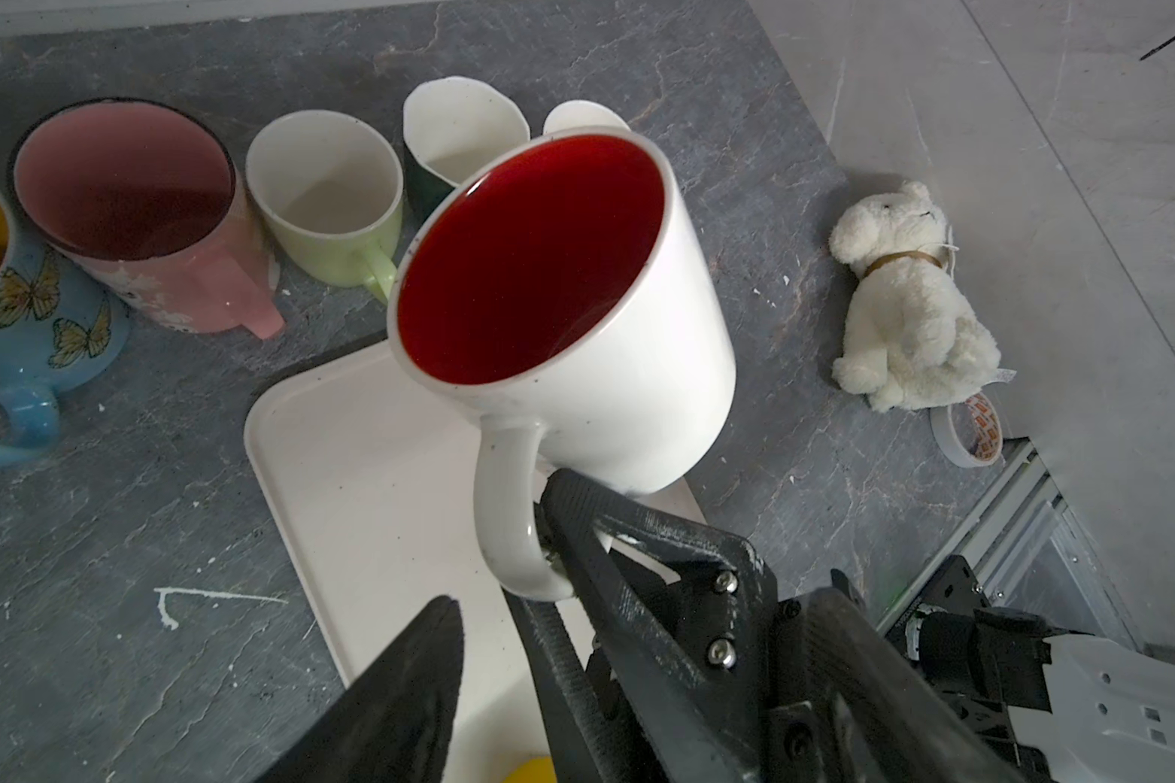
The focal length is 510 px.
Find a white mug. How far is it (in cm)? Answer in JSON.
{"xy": [619, 407], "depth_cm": 12.5}
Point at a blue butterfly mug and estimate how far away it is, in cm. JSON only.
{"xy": [53, 323], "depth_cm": 26.2}
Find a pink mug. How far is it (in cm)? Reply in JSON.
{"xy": [128, 187], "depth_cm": 29.1}
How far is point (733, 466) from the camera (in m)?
0.474
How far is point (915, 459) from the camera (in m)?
0.569
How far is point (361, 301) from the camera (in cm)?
38.8
